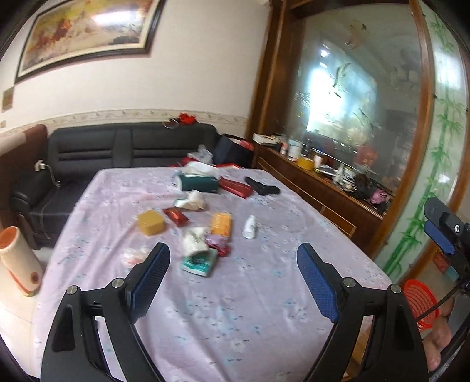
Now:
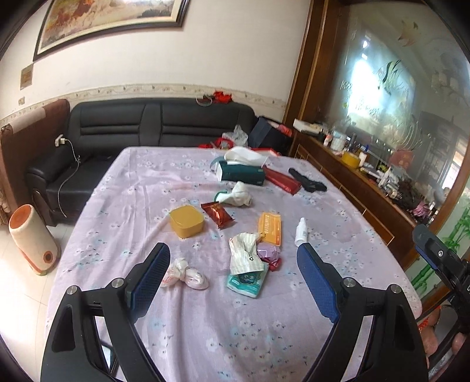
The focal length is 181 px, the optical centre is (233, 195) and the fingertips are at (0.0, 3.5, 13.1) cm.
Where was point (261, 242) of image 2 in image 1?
[211, 234]
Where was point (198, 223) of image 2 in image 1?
[159, 222]
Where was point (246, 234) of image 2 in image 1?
[197, 228]
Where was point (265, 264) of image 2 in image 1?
[214, 250]
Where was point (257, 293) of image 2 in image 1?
[207, 272]
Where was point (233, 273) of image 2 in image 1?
[187, 258]
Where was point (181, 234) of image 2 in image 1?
[146, 233]
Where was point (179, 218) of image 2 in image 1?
[145, 220]
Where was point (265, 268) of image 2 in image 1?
[213, 253]
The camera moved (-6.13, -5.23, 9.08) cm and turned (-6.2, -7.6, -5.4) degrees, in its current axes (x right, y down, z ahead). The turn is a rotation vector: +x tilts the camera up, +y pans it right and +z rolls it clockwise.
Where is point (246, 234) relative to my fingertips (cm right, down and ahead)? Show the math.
In image 1: (197, 228)
Lens distortion: small
Corrected for the turn = (197, 228) rotated by (6.2, 7.6, 5.4) degrees = (220, 205)
Shift in y = 205 - 234 = -29 px
Pixels from centre = 205 - 195 = 10 px
Depth = (focal length * move down - pixels from centre * move ahead) / shift = (181 * (-5.23) - 10 * 9.08) / (-29) = (-946.63 - 90.8) / (-29) = -1037.43 / (-29) = 35.8 cm
Right of the camera = (x - centre x) * depth / focal length = (246 - 233) * 35.8 / 181 = 2.6 cm
Down from the camera = (y - centre y) * depth / focal length = (234 - 195) * 35.8 / 181 = 7.7 cm
Offset = (right, down, depth) - fingertips = (2.6, 7.7, 35.8) - (0.0, 3.5, 13.1) = (2.6, 4.2, 22.7) cm
Between the fingers? no
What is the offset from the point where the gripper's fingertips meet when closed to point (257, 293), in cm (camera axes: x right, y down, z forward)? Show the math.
In image 1: (207, 272)
Lens distortion: too large to triangulate
Depth ~ 27.2 cm
Right of the camera ~ 4.0 cm
Down from the camera ~ 16.6 cm
Offset = (right, down, depth) - fingertips = (4.0, 16.6, 27.2) - (0.0, 3.5, 13.1) = (4.0, 13.1, 14.1) cm
Between the fingers? no
